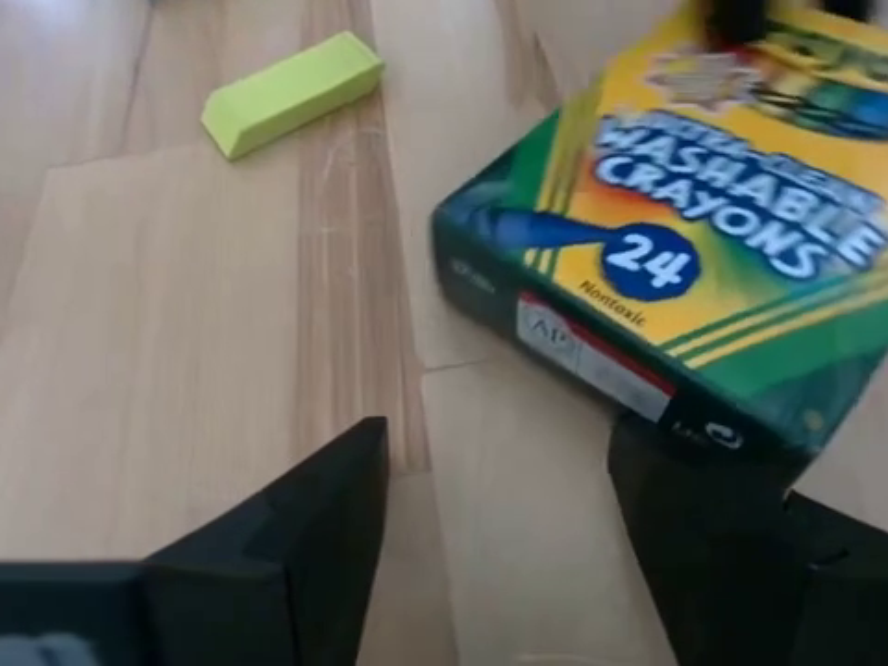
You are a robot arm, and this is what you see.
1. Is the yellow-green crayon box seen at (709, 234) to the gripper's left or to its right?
Right.
